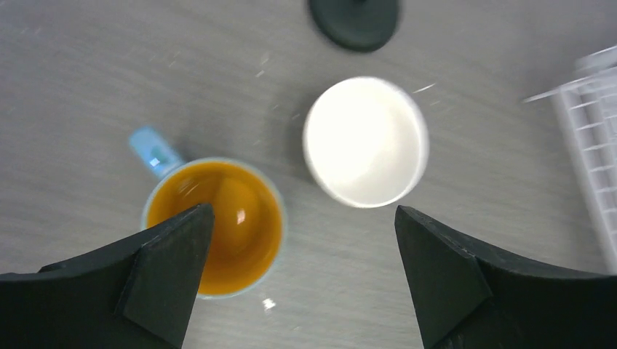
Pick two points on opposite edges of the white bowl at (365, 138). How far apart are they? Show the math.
Physical size ≈ 11.4 cm
Opposite edges: (341, 81), (389, 202)
Apparent size = √((389 − 341)² + (202 − 81)²) = 130 px
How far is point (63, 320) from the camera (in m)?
0.06
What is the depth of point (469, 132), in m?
0.38
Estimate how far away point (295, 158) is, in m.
0.32
